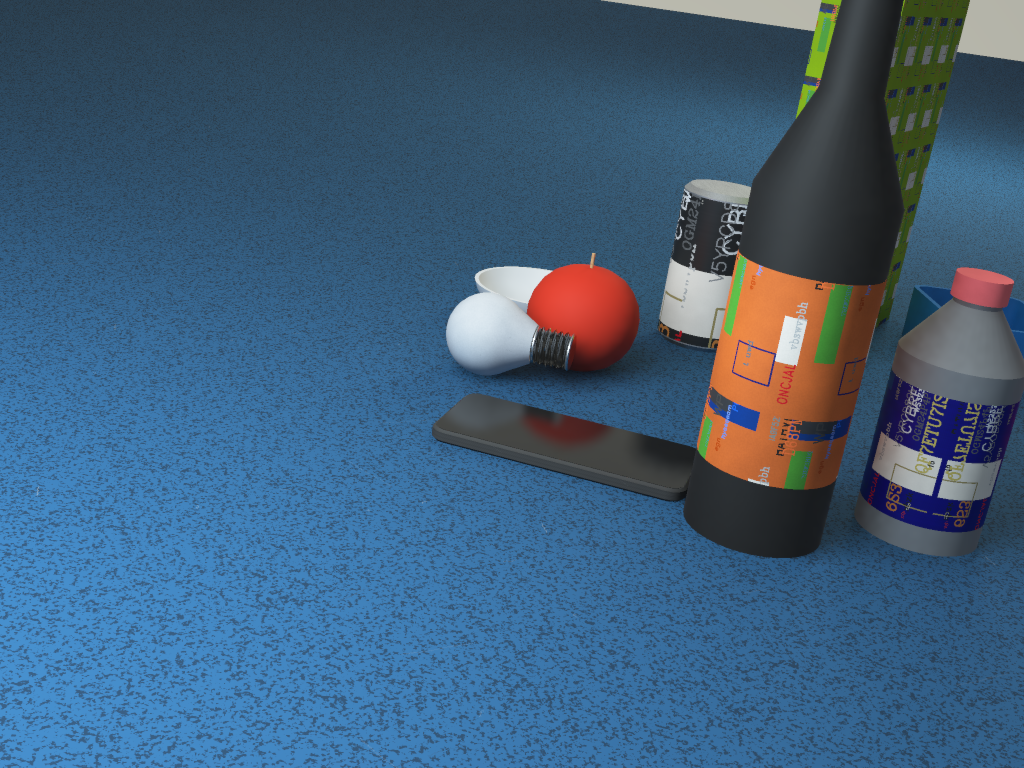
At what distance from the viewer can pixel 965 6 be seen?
1082 millimetres

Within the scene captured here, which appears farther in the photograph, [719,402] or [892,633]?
[719,402]

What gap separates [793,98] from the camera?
282.9cm

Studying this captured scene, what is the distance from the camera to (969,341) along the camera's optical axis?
692mm

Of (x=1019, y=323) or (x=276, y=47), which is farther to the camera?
(x=276, y=47)

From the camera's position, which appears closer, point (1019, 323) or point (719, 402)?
point (719, 402)

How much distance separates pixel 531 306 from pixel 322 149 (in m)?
0.71

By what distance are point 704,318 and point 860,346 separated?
342mm

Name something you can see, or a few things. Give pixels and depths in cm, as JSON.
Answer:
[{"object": "bottle", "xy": [945, 422], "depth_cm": 69.7}, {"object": "can", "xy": [702, 263], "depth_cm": 98.7}]

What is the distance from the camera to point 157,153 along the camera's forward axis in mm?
1390

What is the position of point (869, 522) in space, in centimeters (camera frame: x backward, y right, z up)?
(-73.8, 20.0, -7.8)

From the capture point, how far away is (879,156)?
0.63 meters

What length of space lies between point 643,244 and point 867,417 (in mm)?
448

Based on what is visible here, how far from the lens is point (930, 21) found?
1.00 m

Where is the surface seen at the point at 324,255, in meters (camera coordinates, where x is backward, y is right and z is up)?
(-1.112, -0.158, 0.109)

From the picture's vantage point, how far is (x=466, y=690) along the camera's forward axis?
532 mm

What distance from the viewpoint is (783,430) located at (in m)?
0.66

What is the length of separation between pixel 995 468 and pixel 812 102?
22.8cm
